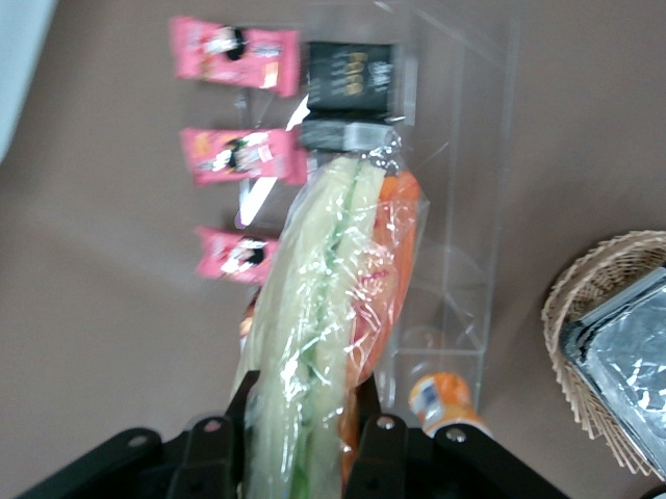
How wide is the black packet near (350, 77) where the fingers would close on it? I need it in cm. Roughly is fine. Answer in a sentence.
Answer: The black packet near (350, 77) is approximately 7 cm in width.
